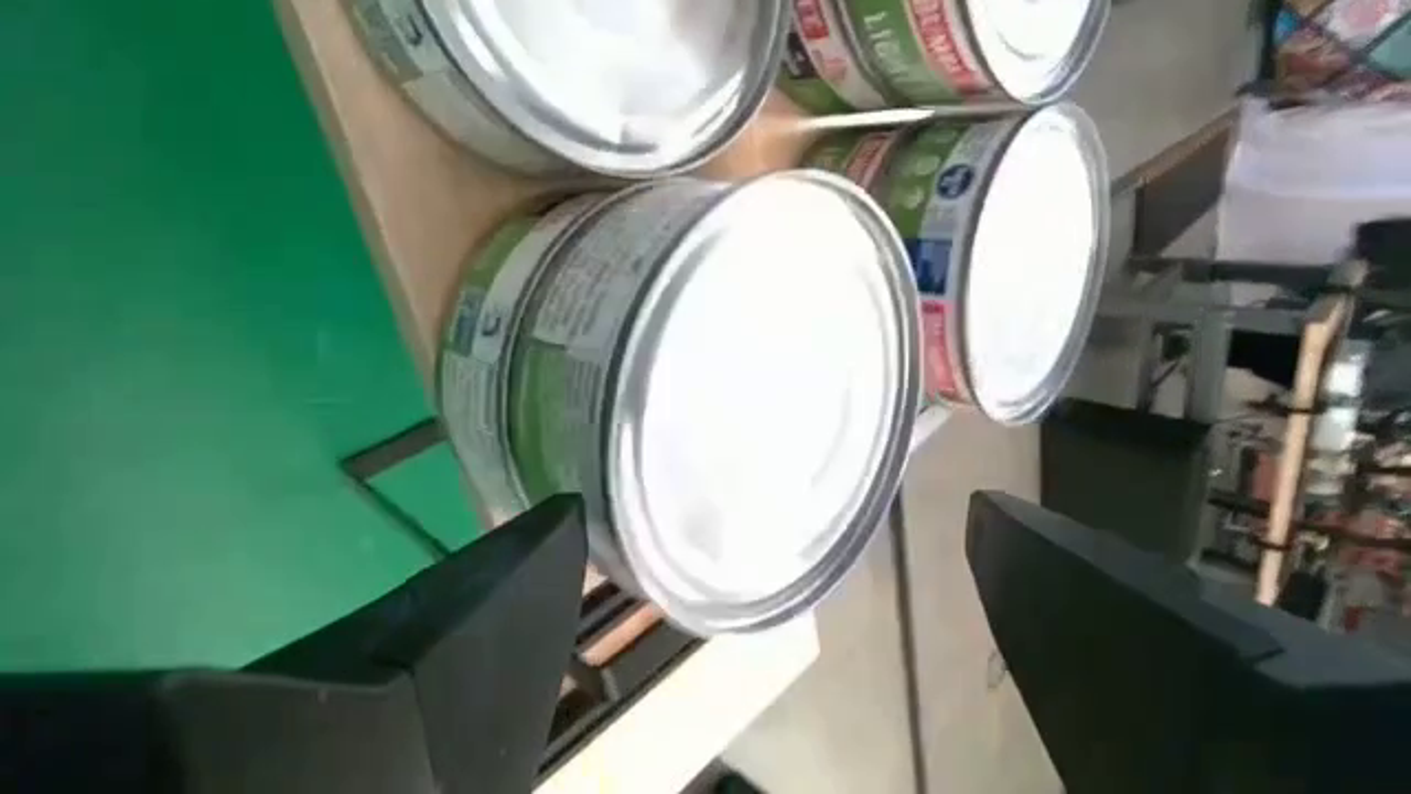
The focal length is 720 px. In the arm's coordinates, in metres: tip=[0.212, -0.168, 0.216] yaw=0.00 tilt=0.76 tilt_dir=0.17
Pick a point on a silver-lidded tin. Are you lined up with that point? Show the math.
Silver-lidded tin: at (706, 387)
Going straight down, the gripper lands at: (675, 474)
Gap right in the picture ≈ 0.007 m
Gap up in the picture ≈ 0.015 m
Picture right, in the arm's axes = (cos(yaw), sin(yaw)) = (cos(0.00), sin(0.00)) = (1.000, 0.000)
Picture up, in the arm's axes = (-sin(yaw), cos(yaw)) = (0.000, 1.000)
Move = gap right * picture right + gap up * picture up = 0.007 * (1.000, 0.000) + 0.015 * (0.000, 1.000) = (0.007, 0.015) m
Goal = tip + move = (0.212, -0.168) + (0.007, 0.015) = (0.219, -0.153) m
Length of the move = sqrt(0.007^2 + 0.015^2) = 0.017 m
Lined up (within 0.02 m)? 0.017 < 0.02, so yes
